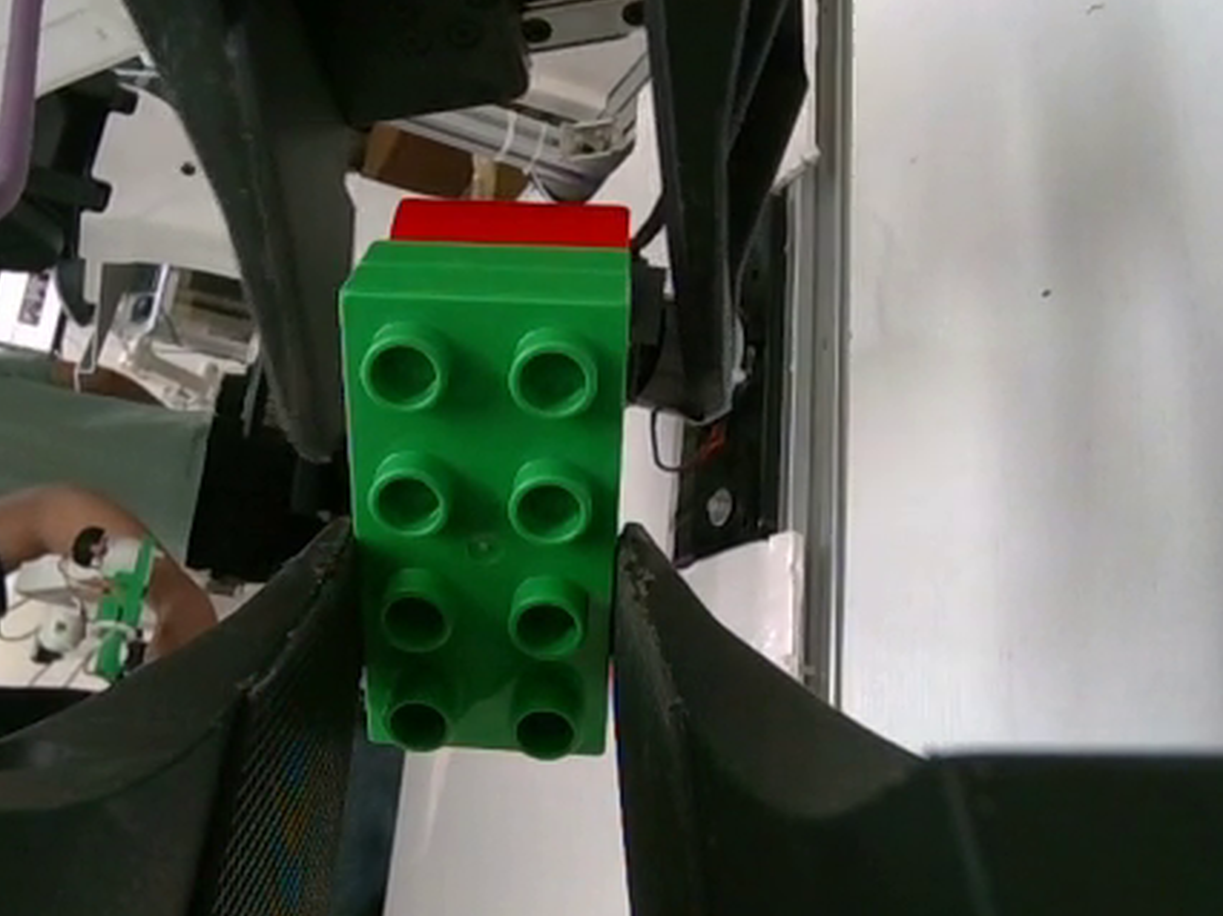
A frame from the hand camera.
Operator: Work out how long the green block at (486,354) is.
1) 6.2 cm 2) 61.5 cm 3) 28.7 cm 4) 13.4 cm
Robot: 1
Operator: Let's figure out how wide the green block at (486,354) is.
Robot: 3.0 cm
Operator: Tell me the distance from the viewpoint to the green block at (486,354).
1) 6.1 cm 2) 24.2 cm 3) 3.1 cm 4) 12.2 cm
Robot: 4
